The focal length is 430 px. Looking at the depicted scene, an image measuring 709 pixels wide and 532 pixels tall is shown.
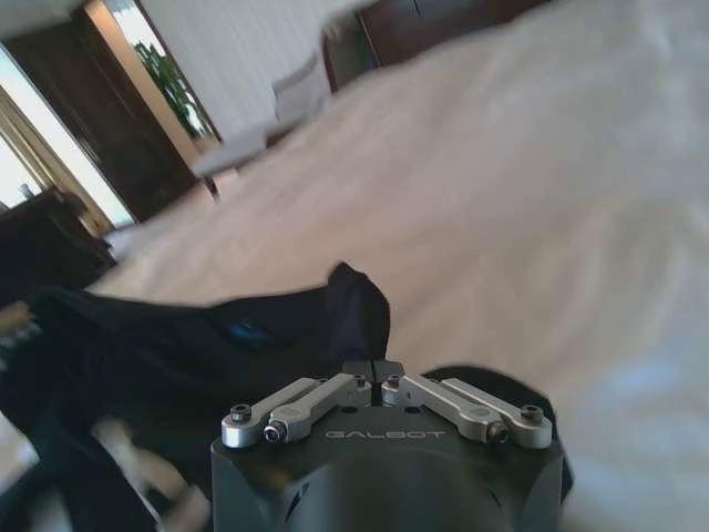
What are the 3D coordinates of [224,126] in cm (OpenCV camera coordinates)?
(-126.4, -143.2, 436.4)

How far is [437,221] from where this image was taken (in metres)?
0.47

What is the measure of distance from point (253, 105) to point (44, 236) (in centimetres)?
209.1

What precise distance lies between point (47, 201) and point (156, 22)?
2.05m

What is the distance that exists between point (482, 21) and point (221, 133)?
9.327 feet

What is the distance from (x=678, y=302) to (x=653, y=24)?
0.60 meters

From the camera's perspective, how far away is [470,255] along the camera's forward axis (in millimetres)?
393

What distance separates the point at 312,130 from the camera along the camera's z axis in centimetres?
121.2

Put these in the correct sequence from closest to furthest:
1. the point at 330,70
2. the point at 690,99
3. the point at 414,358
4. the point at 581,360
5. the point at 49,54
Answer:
the point at 581,360
the point at 414,358
the point at 690,99
the point at 330,70
the point at 49,54

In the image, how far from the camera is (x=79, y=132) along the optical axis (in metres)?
4.16

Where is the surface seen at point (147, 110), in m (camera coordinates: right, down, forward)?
(-2.190, -1.721, 4.675)

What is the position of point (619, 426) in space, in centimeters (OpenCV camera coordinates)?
(14.1, 8.2, 22.3)

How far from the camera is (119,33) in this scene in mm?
4473

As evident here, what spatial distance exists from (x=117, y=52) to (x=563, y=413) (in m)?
5.44

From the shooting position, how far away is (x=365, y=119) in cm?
107.3

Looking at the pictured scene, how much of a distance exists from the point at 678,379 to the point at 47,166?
5.08 meters

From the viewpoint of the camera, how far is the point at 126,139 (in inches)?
176.45

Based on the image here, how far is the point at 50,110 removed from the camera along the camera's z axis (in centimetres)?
397.6

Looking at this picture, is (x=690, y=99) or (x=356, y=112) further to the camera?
(x=356, y=112)

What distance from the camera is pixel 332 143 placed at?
1008mm

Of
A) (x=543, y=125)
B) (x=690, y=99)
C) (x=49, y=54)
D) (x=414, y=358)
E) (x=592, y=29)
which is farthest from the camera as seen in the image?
(x=49, y=54)

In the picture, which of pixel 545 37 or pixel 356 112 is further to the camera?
pixel 356 112

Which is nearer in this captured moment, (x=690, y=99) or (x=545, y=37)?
(x=690, y=99)
